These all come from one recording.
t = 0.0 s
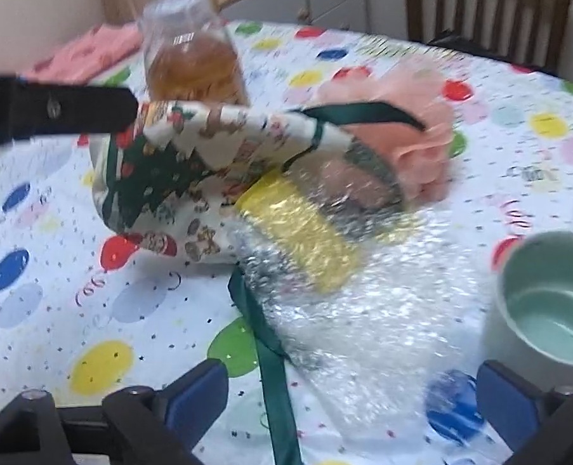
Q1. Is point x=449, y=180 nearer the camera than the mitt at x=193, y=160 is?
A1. no

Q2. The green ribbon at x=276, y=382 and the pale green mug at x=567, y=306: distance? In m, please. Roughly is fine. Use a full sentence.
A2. Measured in 3D, the distance from the green ribbon at x=276, y=382 to the pale green mug at x=567, y=306 is 0.19 m.

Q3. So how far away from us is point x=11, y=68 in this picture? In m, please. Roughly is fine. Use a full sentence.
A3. Point x=11, y=68 has a depth from the camera of 0.81 m.

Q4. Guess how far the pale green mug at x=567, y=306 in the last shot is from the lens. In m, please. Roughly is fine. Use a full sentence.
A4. The depth of the pale green mug at x=567, y=306 in the last shot is 0.25 m.

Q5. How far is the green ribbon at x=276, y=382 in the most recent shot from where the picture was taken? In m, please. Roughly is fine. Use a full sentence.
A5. Seen from the camera, the green ribbon at x=276, y=382 in the most recent shot lies at a depth of 0.28 m.

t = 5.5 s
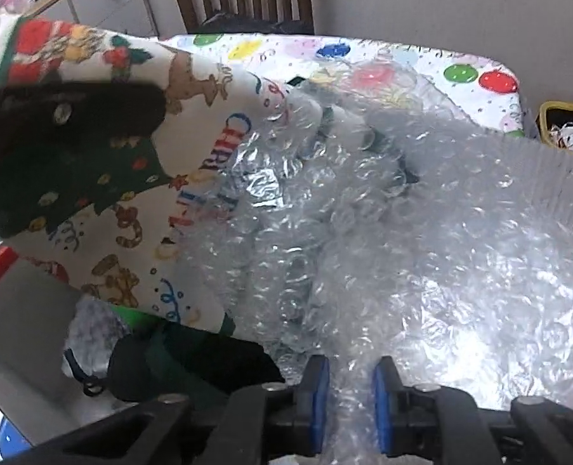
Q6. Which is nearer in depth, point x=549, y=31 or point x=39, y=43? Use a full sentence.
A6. For point x=549, y=31 versus point x=39, y=43, closer to the camera is point x=39, y=43.

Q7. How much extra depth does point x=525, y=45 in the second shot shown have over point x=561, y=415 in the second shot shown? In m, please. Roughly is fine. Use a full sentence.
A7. Measured from the camera, point x=525, y=45 in the second shot shown sits behind point x=561, y=415 in the second shot shown by 0.99 m.

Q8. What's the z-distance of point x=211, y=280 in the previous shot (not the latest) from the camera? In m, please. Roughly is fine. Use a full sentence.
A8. Point x=211, y=280 in the previous shot (not the latest) appears at a camera distance of 0.35 m.

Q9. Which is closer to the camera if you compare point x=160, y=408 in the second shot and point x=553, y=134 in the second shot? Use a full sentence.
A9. Of point x=160, y=408 in the second shot and point x=553, y=134 in the second shot, the one in front from the camera's view is point x=160, y=408 in the second shot.

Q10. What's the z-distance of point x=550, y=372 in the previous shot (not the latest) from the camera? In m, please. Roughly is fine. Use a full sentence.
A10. The range from the camera to point x=550, y=372 in the previous shot (not the latest) is 0.19 m.

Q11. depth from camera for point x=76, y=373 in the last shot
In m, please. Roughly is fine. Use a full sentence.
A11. The z-distance from the camera to point x=76, y=373 in the last shot is 0.26 m.

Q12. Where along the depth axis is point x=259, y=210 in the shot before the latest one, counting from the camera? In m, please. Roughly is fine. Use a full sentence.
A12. The z-distance from the camera to point x=259, y=210 in the shot before the latest one is 0.33 m.

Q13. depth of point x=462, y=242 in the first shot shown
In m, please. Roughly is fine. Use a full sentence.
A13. The camera is separated from point x=462, y=242 in the first shot shown by 0.34 m.

